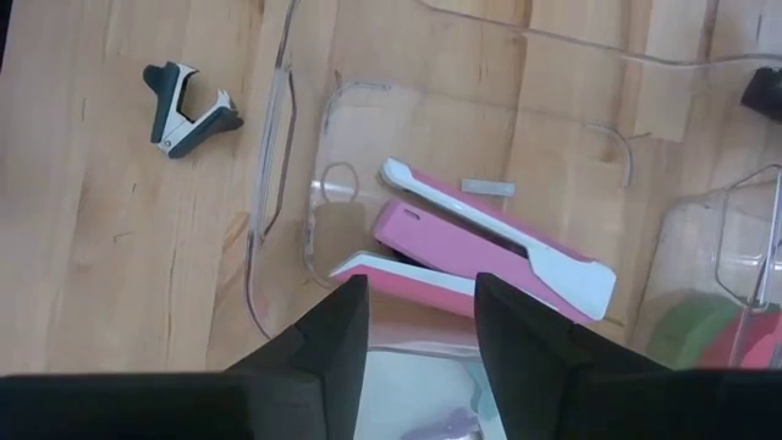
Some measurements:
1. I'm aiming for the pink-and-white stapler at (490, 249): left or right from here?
right
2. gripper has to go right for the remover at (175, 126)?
no
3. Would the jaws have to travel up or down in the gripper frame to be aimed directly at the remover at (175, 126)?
up
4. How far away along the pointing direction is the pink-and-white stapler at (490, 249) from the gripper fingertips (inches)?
5.1
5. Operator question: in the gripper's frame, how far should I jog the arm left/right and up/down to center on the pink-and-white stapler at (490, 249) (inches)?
2.1 right, 1.8 down
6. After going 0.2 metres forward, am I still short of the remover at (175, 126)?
no
